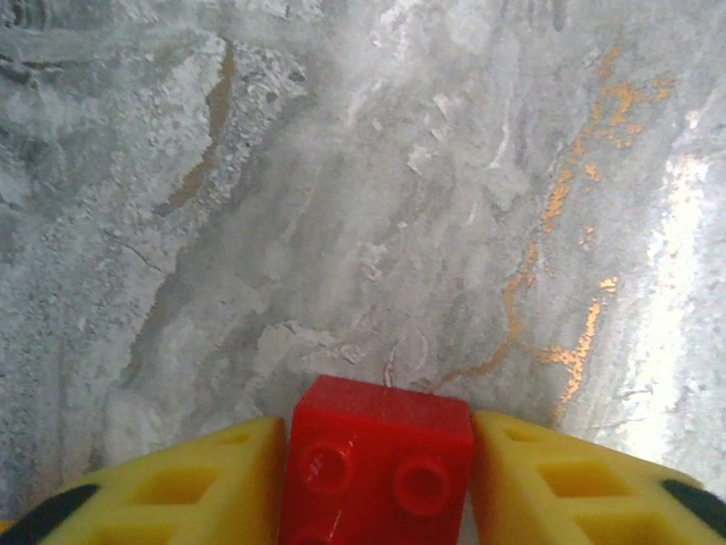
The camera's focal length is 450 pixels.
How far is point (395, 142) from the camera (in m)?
0.090
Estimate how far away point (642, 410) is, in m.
0.087
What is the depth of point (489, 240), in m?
0.089
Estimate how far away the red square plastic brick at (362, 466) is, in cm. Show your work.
Physical size ~ 3.1 cm
Edge pixels: (288, 458), (470, 479)
Size in the image = sqrt((470 - 288)**2 + (479 - 458)**2) = 183 px
Distance from the camera = focal length * physical size / size in the image = 450 * 3.1 / 183 = 7.6 cm
